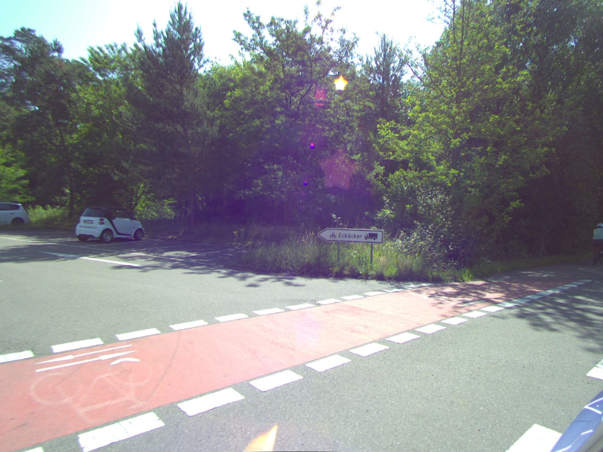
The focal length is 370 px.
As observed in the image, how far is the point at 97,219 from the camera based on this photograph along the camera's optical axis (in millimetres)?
15987

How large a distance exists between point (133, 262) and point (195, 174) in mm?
8751

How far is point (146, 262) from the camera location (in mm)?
11219

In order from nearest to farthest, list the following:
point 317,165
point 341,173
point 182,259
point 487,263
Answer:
point 182,259, point 487,263, point 317,165, point 341,173

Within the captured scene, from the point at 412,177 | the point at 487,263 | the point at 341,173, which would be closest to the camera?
the point at 487,263

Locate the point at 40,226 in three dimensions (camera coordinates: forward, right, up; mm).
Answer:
(21816, -15395, -40)

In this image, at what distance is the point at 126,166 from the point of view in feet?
66.5

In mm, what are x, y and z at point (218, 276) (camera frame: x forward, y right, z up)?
(9485, -2099, -1241)

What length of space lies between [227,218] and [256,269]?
1522 cm

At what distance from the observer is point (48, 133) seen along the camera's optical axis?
81.7 ft

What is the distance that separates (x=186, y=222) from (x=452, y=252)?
15851 millimetres

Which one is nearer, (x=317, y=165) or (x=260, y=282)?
(x=260, y=282)

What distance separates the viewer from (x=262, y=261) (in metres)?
11.3

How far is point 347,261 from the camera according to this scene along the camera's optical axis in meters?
10.6

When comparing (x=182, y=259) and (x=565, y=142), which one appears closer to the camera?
(x=182, y=259)

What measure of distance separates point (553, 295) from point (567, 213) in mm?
13075

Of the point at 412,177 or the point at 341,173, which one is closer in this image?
the point at 412,177

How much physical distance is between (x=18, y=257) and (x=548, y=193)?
71.8ft

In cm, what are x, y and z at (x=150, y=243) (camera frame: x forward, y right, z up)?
(1604, -649, -74)

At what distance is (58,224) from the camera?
79.4 ft

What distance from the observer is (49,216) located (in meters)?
26.5

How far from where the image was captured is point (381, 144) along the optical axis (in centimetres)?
1999

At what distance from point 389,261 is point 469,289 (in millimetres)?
2260
